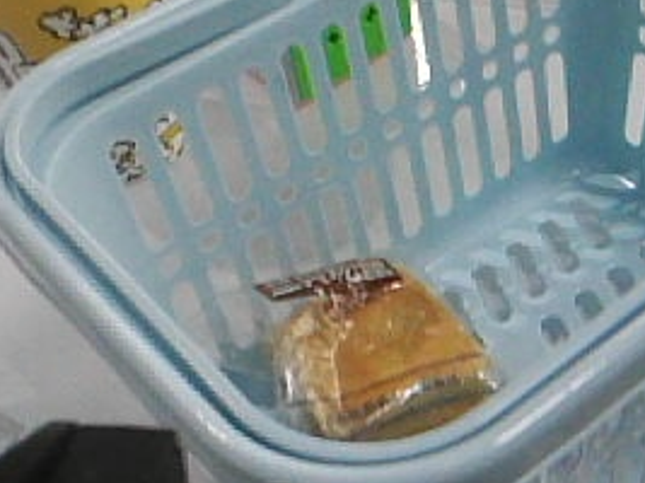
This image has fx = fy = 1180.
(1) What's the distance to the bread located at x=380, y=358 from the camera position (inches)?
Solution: 18.5 in
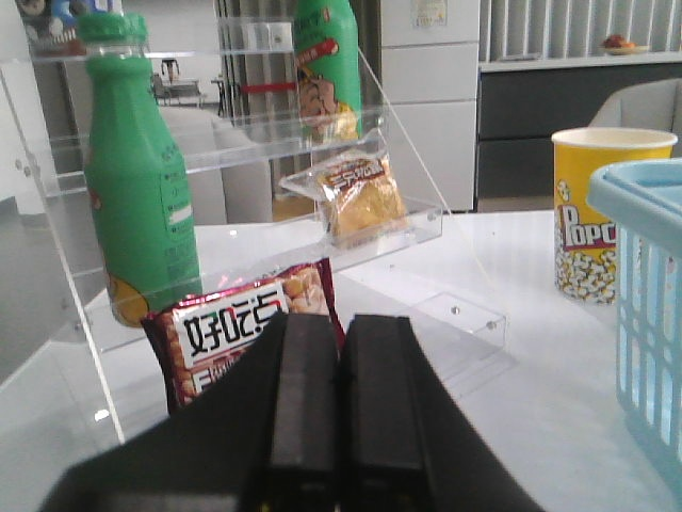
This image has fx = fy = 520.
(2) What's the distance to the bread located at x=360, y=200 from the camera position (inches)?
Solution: 19.1 in
